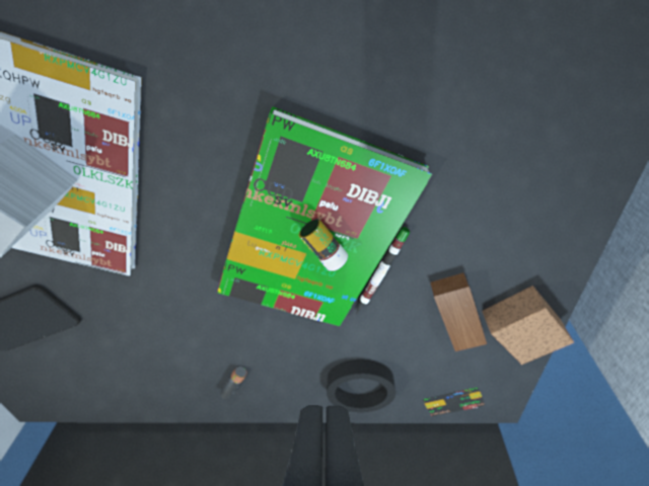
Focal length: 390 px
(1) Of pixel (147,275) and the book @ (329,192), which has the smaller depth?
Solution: the book @ (329,192)
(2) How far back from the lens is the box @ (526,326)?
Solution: 44.8 cm
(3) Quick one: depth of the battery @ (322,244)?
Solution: 37.7 cm
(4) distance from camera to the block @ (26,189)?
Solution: 32.6 cm
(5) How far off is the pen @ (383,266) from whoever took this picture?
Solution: 43.4 cm
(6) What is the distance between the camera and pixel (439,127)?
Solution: 34.6 cm
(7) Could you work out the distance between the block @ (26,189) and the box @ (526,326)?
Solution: 51.5 cm
